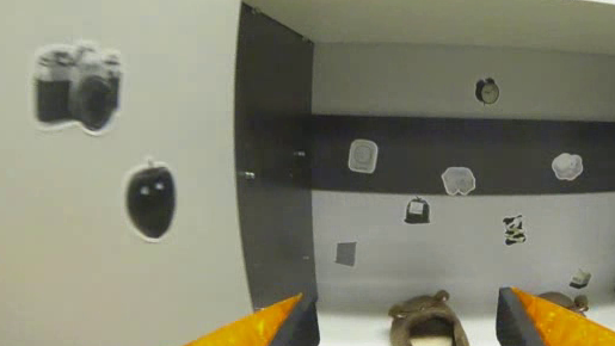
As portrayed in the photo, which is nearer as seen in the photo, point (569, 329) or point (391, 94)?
point (569, 329)

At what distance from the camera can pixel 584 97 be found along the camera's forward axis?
0.454m

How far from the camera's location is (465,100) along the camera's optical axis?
0.495 metres

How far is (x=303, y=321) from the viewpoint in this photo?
14.1 cm

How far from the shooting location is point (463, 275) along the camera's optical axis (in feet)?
1.778

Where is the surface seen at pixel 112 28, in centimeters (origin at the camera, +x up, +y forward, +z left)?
(7.9, 17.1, 10.9)

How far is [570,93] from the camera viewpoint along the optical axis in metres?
0.458

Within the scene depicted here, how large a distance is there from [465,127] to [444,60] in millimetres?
113

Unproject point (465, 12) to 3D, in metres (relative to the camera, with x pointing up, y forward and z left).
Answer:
(0.171, 0.305, -0.142)

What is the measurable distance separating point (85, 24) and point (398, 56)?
0.434 meters

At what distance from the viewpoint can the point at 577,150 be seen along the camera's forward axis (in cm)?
47.2

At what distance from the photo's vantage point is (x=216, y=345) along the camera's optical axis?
0.112m

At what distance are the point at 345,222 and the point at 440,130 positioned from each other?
208 millimetres

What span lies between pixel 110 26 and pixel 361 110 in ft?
1.326

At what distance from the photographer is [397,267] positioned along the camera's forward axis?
0.563m

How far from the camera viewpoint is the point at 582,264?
1.651 feet

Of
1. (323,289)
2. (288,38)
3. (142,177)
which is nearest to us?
(142,177)

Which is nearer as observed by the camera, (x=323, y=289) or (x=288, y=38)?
(x=288, y=38)

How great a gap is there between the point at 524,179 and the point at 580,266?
0.219 metres

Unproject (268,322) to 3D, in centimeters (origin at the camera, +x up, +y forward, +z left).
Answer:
(-6.3, 13.2, 1.7)

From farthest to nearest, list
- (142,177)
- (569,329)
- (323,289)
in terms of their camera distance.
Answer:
1. (323,289)
2. (142,177)
3. (569,329)

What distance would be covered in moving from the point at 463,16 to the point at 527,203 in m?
0.346

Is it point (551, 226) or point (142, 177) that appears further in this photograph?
point (551, 226)
